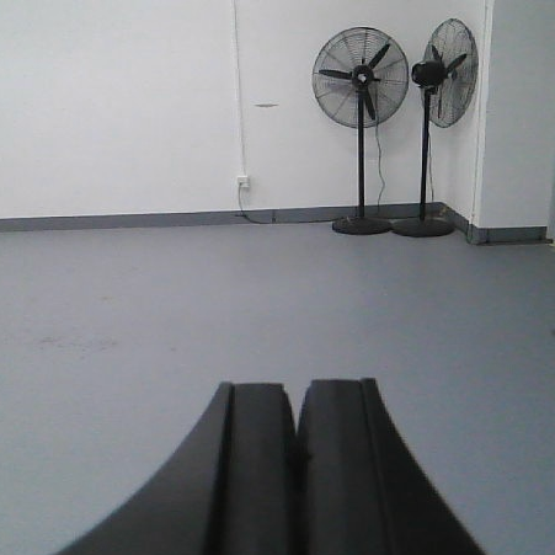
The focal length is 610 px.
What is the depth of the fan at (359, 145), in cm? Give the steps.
True size ≈ 134.1 cm
Edges: (359, 27), (359, 234)
Size in pixels = 234 - 27 = 207 px
Distance = focal length * true size / size in pixels = 610 * 134.1 / 207 = 395.2 cm
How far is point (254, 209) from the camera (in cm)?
435.6
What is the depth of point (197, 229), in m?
4.26
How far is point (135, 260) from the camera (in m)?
3.60
